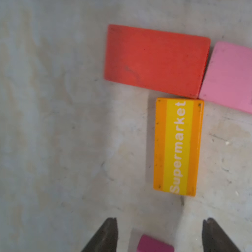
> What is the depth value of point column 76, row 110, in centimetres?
Point column 76, row 110 has a depth from the camera of 13.1 cm.
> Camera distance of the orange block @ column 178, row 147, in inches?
The orange block @ column 178, row 147 sits 3.5 in from the camera.
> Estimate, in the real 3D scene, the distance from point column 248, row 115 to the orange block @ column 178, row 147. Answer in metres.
From point column 248, row 115 to the orange block @ column 178, row 147 it is 0.045 m.
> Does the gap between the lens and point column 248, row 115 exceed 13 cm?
no
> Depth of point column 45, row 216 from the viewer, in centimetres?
The camera sees point column 45, row 216 at a depth of 16.8 cm.
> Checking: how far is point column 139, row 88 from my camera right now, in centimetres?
Point column 139, row 88 appears at a camera distance of 10.9 cm.
